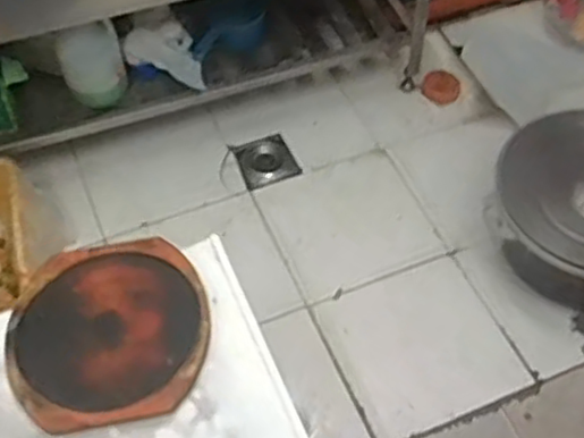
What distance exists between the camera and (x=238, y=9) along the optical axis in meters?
2.038

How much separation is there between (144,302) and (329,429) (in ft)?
2.947

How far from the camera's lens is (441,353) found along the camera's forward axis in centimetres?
171.2

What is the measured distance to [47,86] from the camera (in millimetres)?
1968

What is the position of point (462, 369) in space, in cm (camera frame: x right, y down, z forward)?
(38.5, 34.0, 169.3)

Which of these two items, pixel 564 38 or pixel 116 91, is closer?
pixel 116 91

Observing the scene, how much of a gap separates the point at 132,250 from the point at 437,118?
56.68 inches

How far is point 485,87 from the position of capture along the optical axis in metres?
2.156

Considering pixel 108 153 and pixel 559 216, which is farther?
pixel 108 153

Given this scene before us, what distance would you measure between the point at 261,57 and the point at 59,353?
55.61 inches

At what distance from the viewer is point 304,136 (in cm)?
222.1

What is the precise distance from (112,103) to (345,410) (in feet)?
3.209

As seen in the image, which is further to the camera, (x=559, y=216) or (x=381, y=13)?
(x=381, y=13)

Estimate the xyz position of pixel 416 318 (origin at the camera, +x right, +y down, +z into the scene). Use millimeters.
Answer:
(292, 232, 1757)

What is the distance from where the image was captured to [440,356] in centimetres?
170.8

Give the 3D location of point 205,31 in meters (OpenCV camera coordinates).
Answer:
(-0.226, -0.495, 2.046)

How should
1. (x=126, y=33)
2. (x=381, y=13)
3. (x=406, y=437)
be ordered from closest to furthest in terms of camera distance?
(x=406, y=437) < (x=126, y=33) < (x=381, y=13)

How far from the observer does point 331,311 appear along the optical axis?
5.780 ft

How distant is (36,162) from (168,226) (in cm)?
43.2

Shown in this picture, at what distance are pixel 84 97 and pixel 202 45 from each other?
0.338 meters

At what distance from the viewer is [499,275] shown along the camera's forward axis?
1.801 m

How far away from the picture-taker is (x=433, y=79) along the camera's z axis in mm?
2133

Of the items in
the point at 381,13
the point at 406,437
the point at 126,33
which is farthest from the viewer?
the point at 381,13
